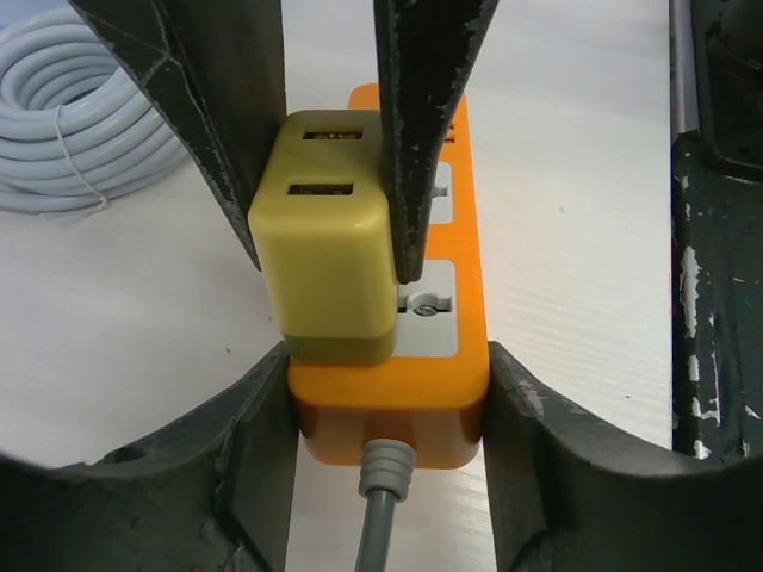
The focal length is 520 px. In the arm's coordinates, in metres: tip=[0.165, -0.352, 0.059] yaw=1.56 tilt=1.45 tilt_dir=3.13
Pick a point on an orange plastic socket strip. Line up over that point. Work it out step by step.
Orange plastic socket strip: at (408, 399)
Where the gripper would land: (393, 352)
Error right in the picture ≈ 0.003 m
Error up in the picture ≈ -0.023 m
Picture right, in the arm's axes = (cos(yaw), sin(yaw)) = (cos(1.56), sin(1.56)) = (0.011, 1.000)
Picture up, in the arm's axes = (-sin(yaw), cos(yaw)) = (-1.000, 0.011)
Move = error right * picture right + error up * picture up = 0.003 * (0.011, 1.000) + (-0.023) * (-1.000, 0.011) = (0.023, 0.003) m
Goal = tip + move = (0.165, -0.352) + (0.023, 0.003) = (0.188, -0.349) m
Distance to move = sqrt(0.023^2 + 0.003^2) = 0.023 m
Lined up to begin with (within 0.02 m)? 0.023 >= 0.02, so no
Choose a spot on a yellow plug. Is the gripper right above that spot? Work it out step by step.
Yellow plug: at (320, 205)
Where the gripper would land: (393, 352)
Error right in the picture ≈ -0.013 m
Error up in the picture ≈ -0.002 m
Picture right, in the arm's axes = (cos(yaw), sin(yaw)) = (cos(1.56), sin(1.56)) = (0.011, 1.000)
Picture up, in the arm's axes = (-sin(yaw), cos(yaw)) = (-1.000, 0.011)
Move = error right * picture right + error up * picture up = -0.013 * (0.011, 1.000) + (-0.002) * (-1.000, 0.011) = (0.002, -0.013) m
Goal = tip + move = (0.165, -0.352) + (0.002, -0.013) = (0.167, -0.365) m
Distance to move = sqrt(0.002^2 + (-0.013)^2) = 0.013 m
Lined up (within 0.02 m)? 0.013 < 0.02, so yes
